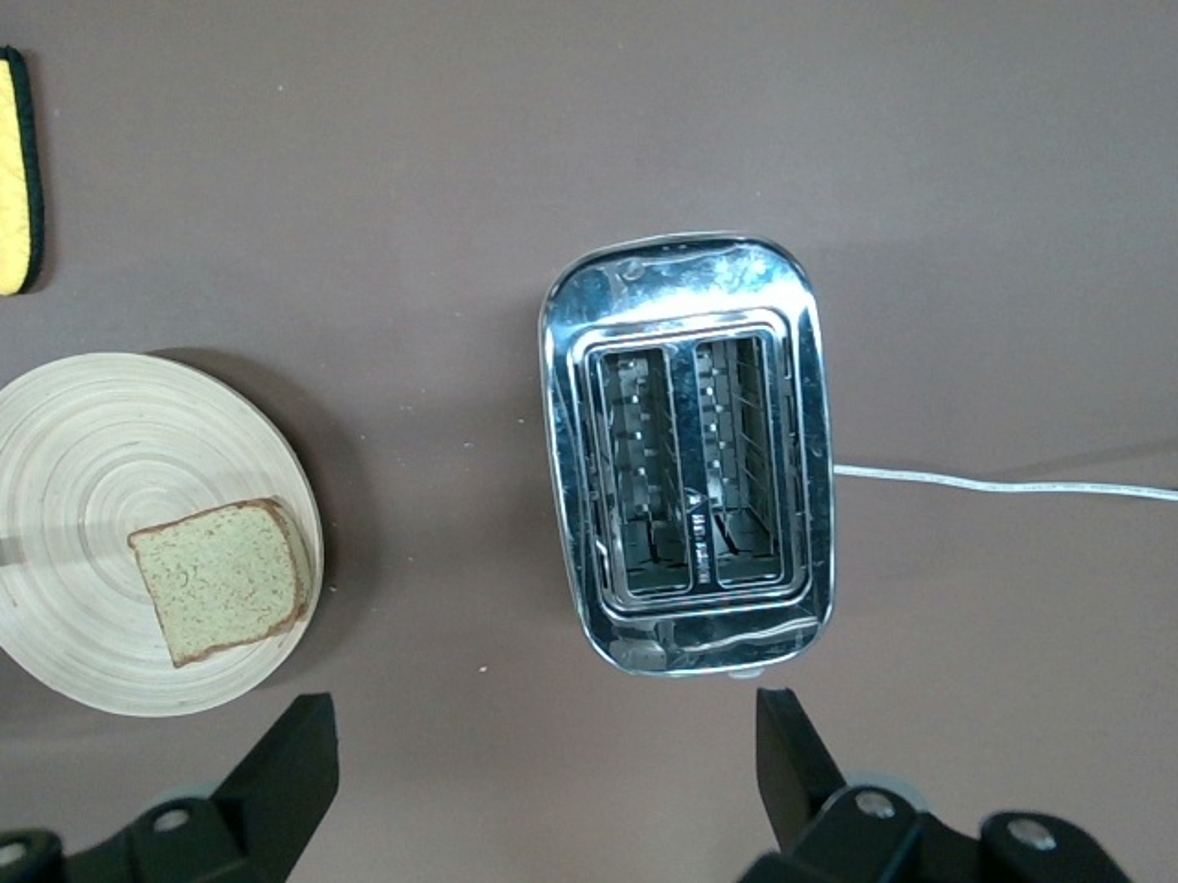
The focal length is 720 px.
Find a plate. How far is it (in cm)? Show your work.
Position in the image: (120, 442)
Edges: (161, 359), (161, 716)
Apparent size = 716 - 359 = 357 px
Physical size ~ 30.4 cm
Distance = focal length * physical size / apparent size = 720 * 30.4 / 357 = 61.3 cm
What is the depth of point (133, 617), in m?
0.602
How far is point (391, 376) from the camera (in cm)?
56.9
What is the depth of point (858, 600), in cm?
58.3
